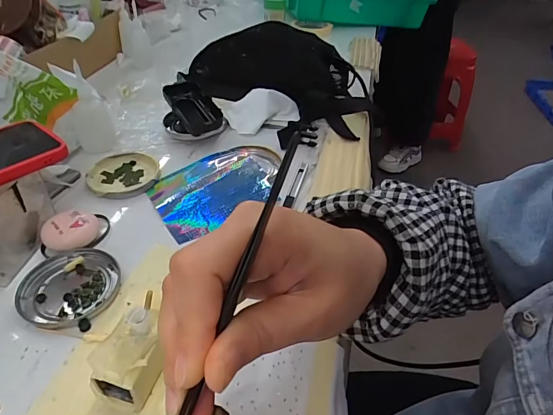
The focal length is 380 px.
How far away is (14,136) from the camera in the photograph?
0.444 meters

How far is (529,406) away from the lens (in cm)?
22.2

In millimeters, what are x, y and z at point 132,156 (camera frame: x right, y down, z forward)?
(-179, -64, 478)

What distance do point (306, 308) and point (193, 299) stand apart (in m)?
0.050

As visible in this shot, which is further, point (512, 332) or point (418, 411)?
point (418, 411)

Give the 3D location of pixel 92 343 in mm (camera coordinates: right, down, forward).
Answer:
(-140, 104, 292)

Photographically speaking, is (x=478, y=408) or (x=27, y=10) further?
(x=27, y=10)

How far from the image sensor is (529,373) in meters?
0.228

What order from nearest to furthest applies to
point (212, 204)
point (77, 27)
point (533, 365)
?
1. point (533, 365)
2. point (212, 204)
3. point (77, 27)

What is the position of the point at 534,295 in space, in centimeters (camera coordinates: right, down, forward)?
(16.7, 5.7, 24.7)

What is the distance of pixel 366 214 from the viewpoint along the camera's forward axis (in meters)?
0.231

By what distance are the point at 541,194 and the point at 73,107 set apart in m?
0.490

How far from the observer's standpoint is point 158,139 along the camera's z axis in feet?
1.684

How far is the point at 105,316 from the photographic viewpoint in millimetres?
311

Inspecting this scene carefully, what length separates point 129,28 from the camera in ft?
2.362

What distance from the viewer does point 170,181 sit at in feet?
1.474

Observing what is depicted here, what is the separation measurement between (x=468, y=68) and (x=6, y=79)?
1883mm

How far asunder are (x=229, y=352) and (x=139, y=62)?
74.1 centimetres

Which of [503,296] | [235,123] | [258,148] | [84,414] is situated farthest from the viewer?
[235,123]

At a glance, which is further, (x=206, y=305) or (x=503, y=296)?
(x=503, y=296)

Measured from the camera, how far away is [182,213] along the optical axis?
40.5 cm

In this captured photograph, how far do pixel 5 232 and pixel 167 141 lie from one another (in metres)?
0.226

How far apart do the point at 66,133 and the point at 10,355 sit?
11.29 inches
